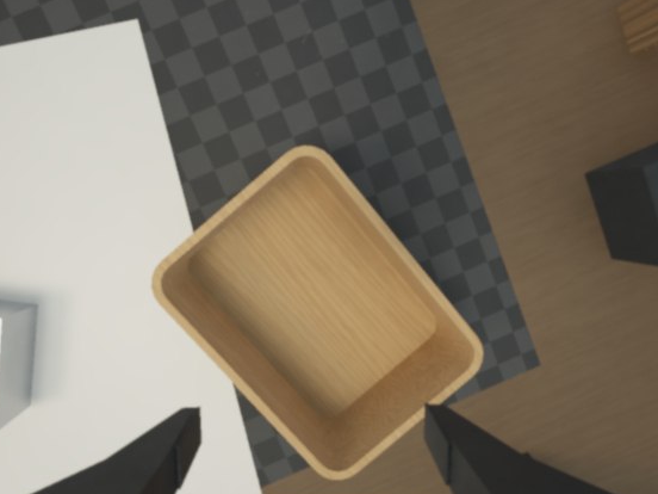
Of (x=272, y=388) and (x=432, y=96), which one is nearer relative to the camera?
(x=272, y=388)

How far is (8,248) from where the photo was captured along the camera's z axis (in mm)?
326

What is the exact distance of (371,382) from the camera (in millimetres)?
365

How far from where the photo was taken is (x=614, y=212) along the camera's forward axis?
4.284 feet

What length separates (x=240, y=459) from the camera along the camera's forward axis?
363mm

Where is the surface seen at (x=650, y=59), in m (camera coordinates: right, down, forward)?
(1.009, -0.590, 1.351)

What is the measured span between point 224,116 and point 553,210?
4.307ft

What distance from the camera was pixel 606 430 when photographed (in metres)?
1.466

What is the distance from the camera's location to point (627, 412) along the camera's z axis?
1.468 metres

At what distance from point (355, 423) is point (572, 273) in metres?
1.320

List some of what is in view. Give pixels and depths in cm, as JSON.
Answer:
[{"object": "bin", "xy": [317, 313], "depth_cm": 35.4}]

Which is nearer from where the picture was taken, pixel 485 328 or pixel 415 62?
pixel 415 62

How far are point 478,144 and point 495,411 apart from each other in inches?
34.90

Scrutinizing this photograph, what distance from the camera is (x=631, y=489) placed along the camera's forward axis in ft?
4.923

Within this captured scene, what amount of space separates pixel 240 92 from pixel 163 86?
60mm

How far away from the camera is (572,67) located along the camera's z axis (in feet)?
4.358

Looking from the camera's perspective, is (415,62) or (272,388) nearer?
(272,388)

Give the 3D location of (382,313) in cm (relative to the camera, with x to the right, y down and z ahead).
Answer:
(4.6, 5.8, 36.0)
